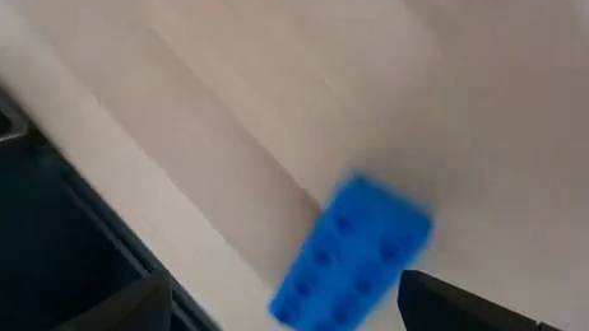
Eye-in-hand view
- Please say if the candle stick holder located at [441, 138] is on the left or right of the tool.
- I'd need a view that shows the candle stick holder, and this one doesn't.
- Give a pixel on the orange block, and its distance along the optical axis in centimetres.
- I don't see an orange block.
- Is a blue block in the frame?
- yes
